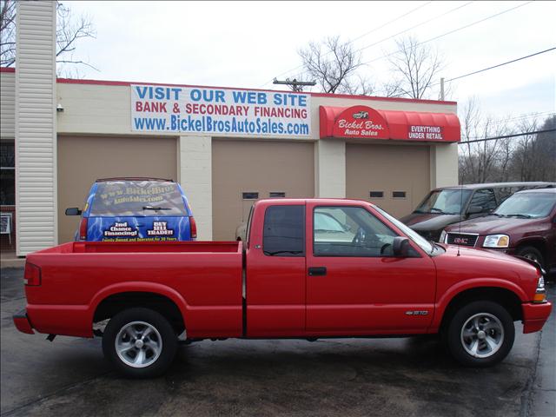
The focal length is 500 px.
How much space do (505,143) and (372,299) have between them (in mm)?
8385

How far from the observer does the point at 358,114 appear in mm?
15367

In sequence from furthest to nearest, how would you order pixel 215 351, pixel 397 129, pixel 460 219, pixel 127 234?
pixel 397 129 > pixel 460 219 > pixel 127 234 > pixel 215 351

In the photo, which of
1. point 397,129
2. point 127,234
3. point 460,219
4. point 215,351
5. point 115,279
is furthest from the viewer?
point 397,129

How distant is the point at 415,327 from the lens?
5.04m

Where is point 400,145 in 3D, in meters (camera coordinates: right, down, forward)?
(4.19, -2.15, 17.03)

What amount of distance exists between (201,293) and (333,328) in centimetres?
134

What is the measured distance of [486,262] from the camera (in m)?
5.11

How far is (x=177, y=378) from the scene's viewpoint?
4.93 meters

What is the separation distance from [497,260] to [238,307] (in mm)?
2714

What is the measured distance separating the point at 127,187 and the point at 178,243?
2.56 metres

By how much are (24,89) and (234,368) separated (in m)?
11.0

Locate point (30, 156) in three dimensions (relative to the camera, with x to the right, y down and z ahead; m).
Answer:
(-6.48, -1.36, 13.11)

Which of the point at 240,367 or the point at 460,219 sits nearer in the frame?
the point at 240,367

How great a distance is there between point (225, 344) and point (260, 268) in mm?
1733

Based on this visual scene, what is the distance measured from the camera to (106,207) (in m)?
7.59

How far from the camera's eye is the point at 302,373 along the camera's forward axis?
5.05 m

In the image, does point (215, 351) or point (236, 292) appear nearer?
point (236, 292)

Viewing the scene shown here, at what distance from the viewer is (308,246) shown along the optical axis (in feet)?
16.5

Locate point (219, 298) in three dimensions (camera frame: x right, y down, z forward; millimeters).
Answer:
(-570, 873, 4855)

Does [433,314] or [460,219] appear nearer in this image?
[433,314]

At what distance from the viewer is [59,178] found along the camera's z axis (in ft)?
46.3

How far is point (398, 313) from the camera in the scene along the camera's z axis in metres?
4.96
